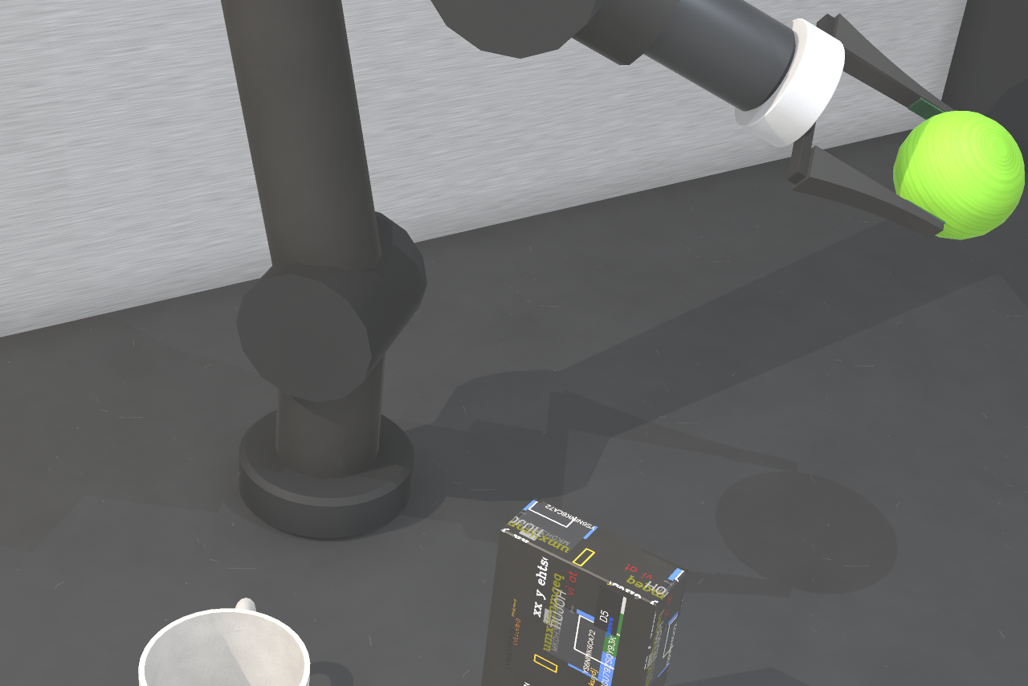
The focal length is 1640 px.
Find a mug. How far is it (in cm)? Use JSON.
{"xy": [226, 651], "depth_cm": 92.5}
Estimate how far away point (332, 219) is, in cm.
100.6
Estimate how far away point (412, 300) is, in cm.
107.7
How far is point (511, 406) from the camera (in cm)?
125.7
